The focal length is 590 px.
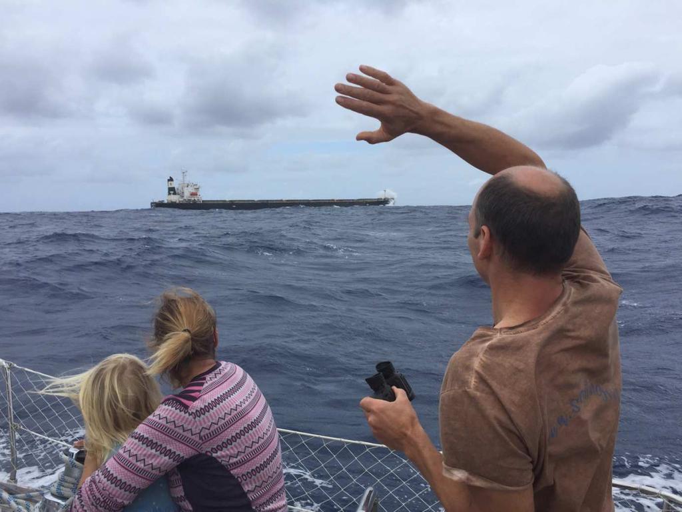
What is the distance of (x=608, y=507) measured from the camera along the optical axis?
159cm

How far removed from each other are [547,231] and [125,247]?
20840mm

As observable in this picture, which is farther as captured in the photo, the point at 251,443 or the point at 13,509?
the point at 13,509

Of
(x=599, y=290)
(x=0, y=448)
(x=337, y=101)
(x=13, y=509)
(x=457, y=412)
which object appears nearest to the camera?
(x=457, y=412)

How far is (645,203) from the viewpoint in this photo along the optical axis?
133ft

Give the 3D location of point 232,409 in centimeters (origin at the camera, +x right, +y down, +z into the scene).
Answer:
(-40, 57, 218)

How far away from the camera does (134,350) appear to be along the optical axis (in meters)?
8.38

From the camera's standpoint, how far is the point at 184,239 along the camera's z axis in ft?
80.6

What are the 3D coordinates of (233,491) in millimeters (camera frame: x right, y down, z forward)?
(-407, 890, 2229)

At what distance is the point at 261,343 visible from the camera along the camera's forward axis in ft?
29.2

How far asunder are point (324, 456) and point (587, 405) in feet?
13.7

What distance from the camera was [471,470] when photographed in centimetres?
123

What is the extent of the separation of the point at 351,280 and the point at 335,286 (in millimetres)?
973

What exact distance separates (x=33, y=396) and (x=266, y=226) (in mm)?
27408

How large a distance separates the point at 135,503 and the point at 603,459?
5.44 ft

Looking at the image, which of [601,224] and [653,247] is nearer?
[653,247]

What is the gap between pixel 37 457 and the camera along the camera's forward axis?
5.29 m

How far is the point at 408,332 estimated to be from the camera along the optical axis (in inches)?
383

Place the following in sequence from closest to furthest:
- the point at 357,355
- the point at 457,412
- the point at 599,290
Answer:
the point at 457,412 < the point at 599,290 < the point at 357,355

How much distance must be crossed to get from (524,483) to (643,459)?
16.1 feet

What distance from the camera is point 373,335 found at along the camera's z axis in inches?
376

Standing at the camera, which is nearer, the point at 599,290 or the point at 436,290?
the point at 599,290

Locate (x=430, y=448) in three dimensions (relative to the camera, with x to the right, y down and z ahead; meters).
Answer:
(0.21, 0.46, 1.41)
